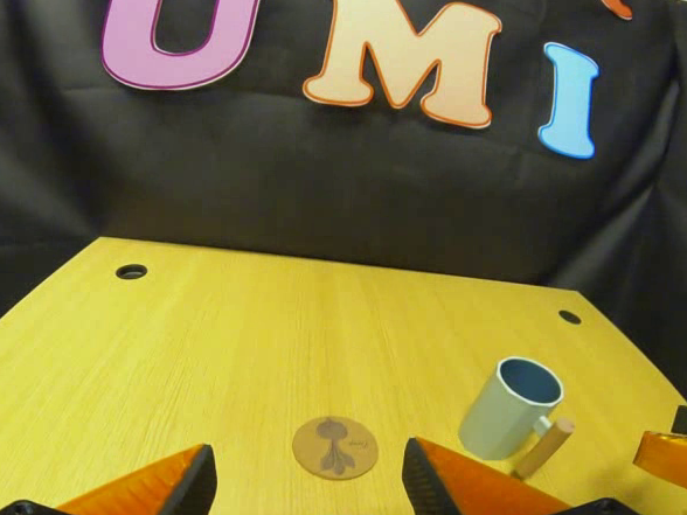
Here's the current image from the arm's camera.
How far does the camera sit from the spot at (113, 499)?
a) 4 cm
b) 14 cm
c) 7 cm
d) 2 cm
Answer: c) 7 cm
Check: the spot at (152, 426) nearer than 70 cm to camera?
a) No
b) Yes
Answer: b) Yes
How far into the scene is the spot at (383, 26), counting from the camera?
a) 51 cm
b) 109 cm
Answer: a) 51 cm
What is the Euclidean distance between the spot at (363, 444) and the spot at (113, 499)?
a) 28 cm
b) 14 cm
Answer: a) 28 cm
Measure how far the spot at (280, 389) and the spot at (73, 255) are from each other.
a) 29 cm
b) 57 cm
Answer: b) 57 cm
At what distance from the camera does the spot at (583, 178) appear?
a) 66 cm
b) 31 cm
Answer: a) 66 cm
